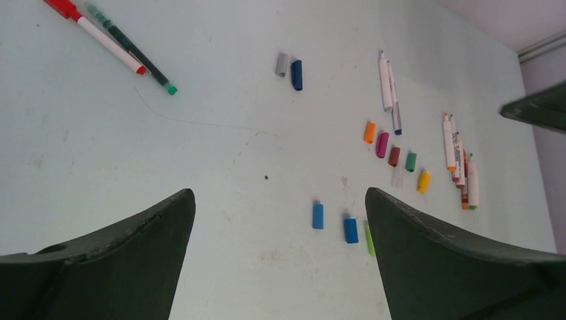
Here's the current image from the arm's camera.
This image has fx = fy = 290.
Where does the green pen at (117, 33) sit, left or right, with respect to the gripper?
left
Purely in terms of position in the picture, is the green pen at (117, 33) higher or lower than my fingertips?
higher
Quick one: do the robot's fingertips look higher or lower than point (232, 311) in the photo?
higher
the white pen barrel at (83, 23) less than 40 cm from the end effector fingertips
yes
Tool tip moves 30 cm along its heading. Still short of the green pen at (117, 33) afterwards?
no
